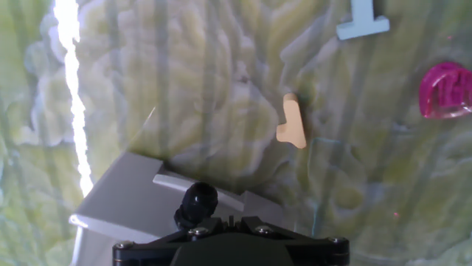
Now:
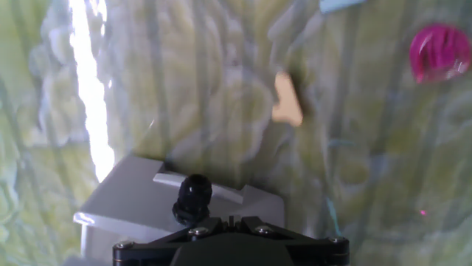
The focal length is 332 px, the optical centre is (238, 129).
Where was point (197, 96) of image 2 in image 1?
[200, 109]
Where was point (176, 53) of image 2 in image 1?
[183, 65]
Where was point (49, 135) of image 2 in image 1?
[40, 134]
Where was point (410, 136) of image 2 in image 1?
[409, 166]
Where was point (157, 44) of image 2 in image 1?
[164, 54]
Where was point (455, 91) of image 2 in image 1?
[458, 129]
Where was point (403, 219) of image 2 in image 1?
[393, 243]
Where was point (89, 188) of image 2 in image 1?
[79, 191]
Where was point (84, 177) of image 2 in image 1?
[74, 180]
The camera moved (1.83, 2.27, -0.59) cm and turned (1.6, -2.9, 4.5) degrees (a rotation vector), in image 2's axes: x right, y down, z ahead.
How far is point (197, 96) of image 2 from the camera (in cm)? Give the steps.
Same point in image 1: (200, 109)
Lens distortion: small
Corrected for the turn = (200, 109) rotated by (-1.6, 2.9, -4.5) degrees = (216, 121)
Parallax in y = 121 - 96 = 25 px
Pixels from centre = 121 - 129 = -8 px
Depth = (focal length · move down - pixels from centre · move ahead) / parallax = (332 · 2.27 - (-8) · (-0.59)) / 25 = (753.64 - 4.72) / 25 = 748.92 / 25 = 30.0 cm
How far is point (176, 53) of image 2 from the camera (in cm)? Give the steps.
Same point in image 1: (183, 65)
Lens distortion: small
Corrected for the turn = (183, 65) rotated by (-1.6, 2.9, -4.5) degrees = (196, 79)
Parallax in y = 79 - 53 = 26 px
Pixels from centre = 79 - 129 = -50 px
Depth = (focal length · move down - pixels from centre · move ahead) / parallax = (332 · 2.27 - (-50) · (-0.59)) / 26 = (753.64 - 29.5) / 26 = 724.14 / 26 = 27.9 cm
